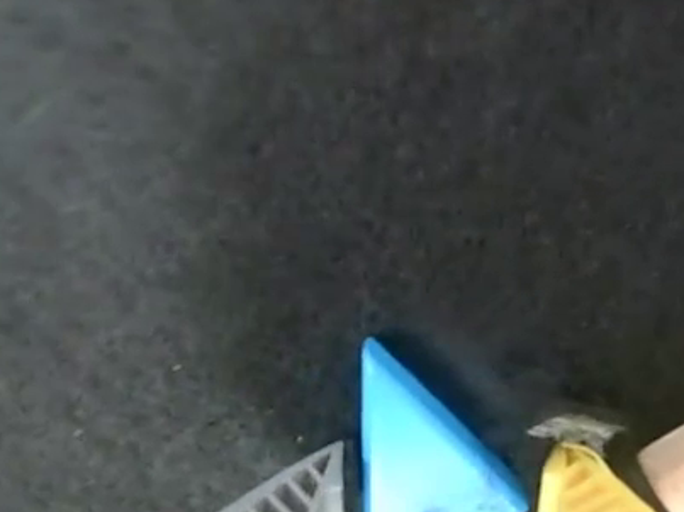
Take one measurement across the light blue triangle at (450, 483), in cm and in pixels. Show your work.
Actual size ≈ 2.4 cm
Edge pixels: (362, 484), (520, 483)
Size in the image = sqrt((520 - 362)^2 + (484 - 483)^2) = 158 px
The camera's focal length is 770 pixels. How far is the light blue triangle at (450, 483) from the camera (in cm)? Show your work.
Depth = focal length * actual size / size in the image = 770 * 2.4 / 158 = 11.7 cm
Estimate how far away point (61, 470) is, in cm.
12.4
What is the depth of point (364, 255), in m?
0.110
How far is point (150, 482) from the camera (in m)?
0.125
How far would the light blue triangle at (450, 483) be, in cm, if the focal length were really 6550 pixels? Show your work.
Depth = focal length * actual size / size in the image = 6550 * 2.4 / 158 = 99.5 cm
